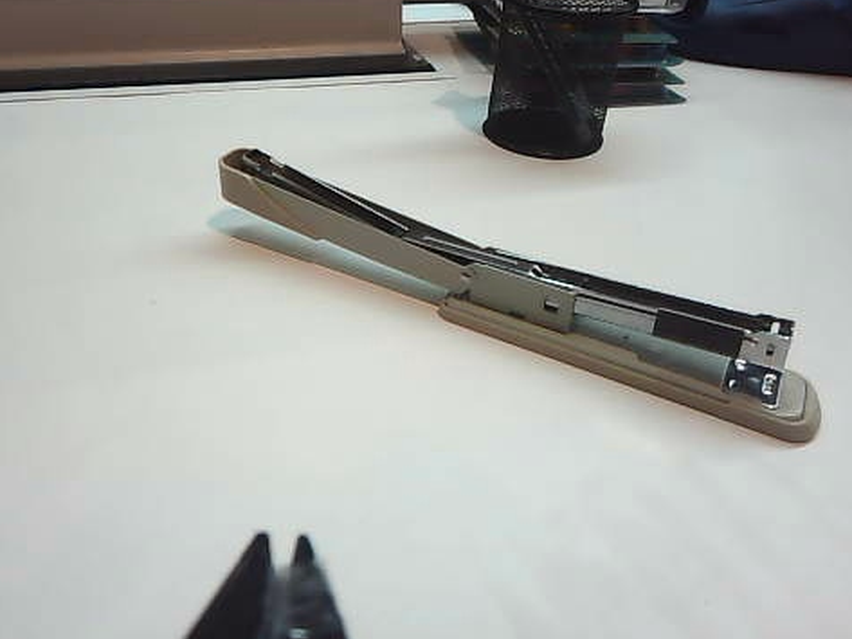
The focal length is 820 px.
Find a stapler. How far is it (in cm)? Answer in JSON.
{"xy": [523, 299], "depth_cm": 36.7}
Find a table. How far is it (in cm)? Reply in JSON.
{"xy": [40, 398], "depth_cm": 32.7}
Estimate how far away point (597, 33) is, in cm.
50.9
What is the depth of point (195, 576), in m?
0.261
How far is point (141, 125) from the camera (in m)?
0.561
